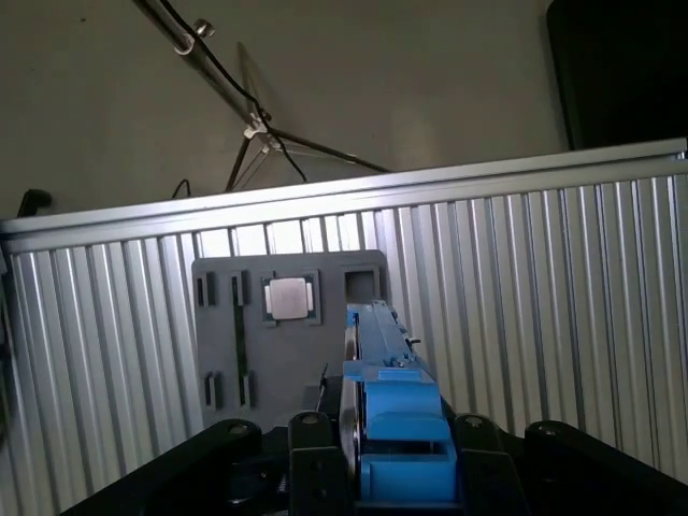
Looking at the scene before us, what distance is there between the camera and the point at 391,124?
4.007ft

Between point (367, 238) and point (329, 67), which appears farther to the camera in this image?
point (329, 67)

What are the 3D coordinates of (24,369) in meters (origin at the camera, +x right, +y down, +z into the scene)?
(-0.351, 0.116, 0.463)

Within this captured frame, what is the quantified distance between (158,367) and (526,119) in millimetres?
1174

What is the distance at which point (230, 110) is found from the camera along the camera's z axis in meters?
1.232

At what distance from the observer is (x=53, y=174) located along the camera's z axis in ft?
4.087

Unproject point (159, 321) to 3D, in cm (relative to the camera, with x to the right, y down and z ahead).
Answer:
(-19.9, 6.3, 46.0)

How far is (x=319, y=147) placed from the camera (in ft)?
3.490

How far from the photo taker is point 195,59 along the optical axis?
530 mm

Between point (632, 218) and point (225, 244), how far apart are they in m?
0.440

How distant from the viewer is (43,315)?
46.1cm

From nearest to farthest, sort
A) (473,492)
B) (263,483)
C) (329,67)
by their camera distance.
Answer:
1. (473,492)
2. (263,483)
3. (329,67)

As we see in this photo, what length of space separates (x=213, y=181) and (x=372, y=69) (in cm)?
56.2

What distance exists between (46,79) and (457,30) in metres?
1.212

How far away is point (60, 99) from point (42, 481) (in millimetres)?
1172

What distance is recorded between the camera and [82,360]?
46.1 cm

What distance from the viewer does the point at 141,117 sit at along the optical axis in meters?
1.238

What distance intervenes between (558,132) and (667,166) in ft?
2.790

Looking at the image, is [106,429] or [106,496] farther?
[106,429]

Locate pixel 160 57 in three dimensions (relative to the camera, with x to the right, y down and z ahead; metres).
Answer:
(-0.534, -0.604, 1.234)

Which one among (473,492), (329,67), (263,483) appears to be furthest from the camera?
(329,67)

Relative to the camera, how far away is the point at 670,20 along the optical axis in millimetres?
1045
